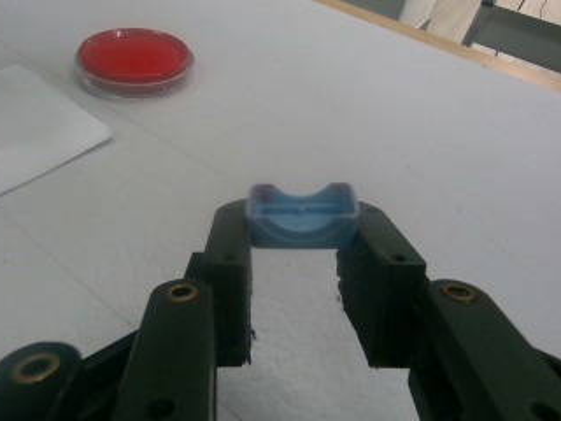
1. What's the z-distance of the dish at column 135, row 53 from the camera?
10.4 inches.
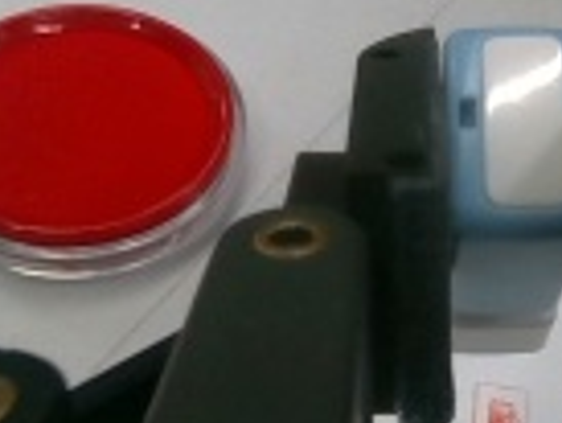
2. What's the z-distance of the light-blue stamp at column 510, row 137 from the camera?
3.8 inches.
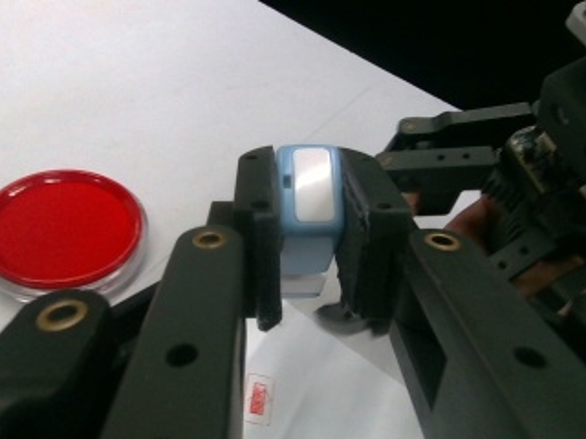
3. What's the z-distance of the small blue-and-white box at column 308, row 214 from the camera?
3.9 inches.
